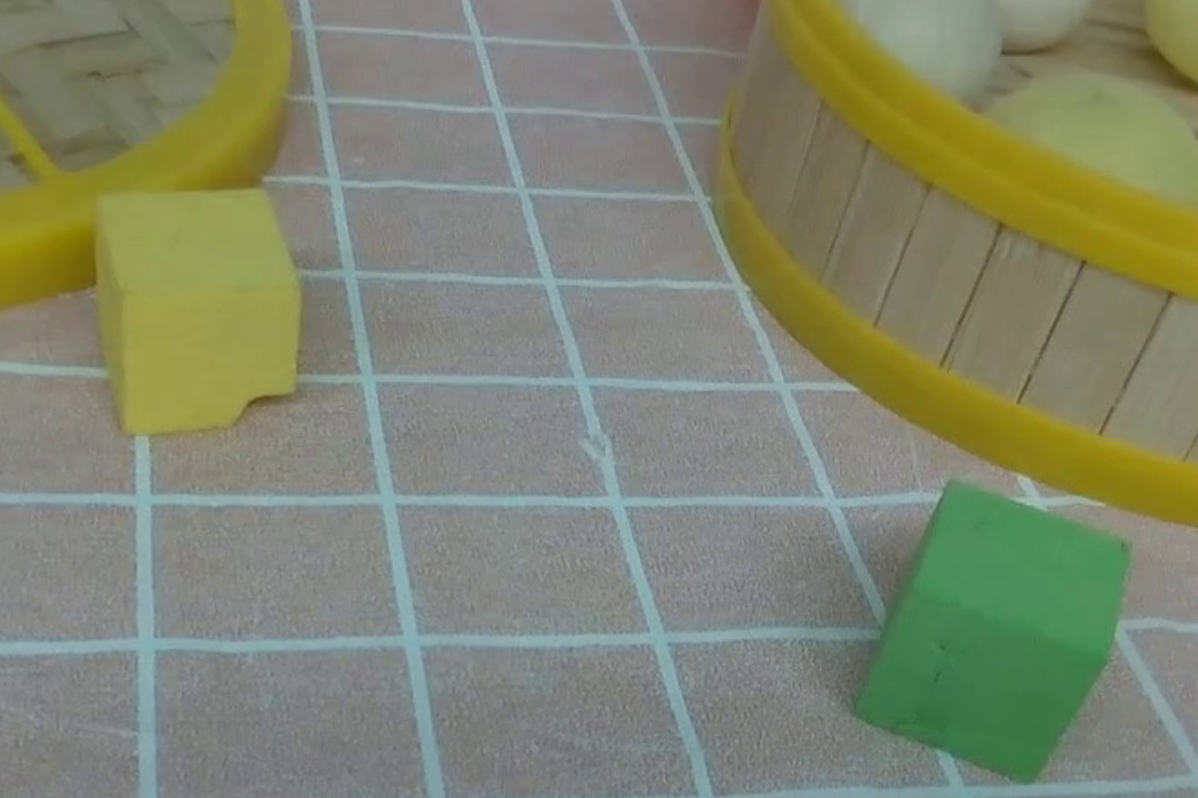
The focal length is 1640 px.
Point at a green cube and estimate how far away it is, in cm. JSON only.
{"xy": [1002, 620], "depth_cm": 29.8}
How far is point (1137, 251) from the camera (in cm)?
34.5
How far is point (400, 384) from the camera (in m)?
0.384
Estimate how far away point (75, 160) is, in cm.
39.1
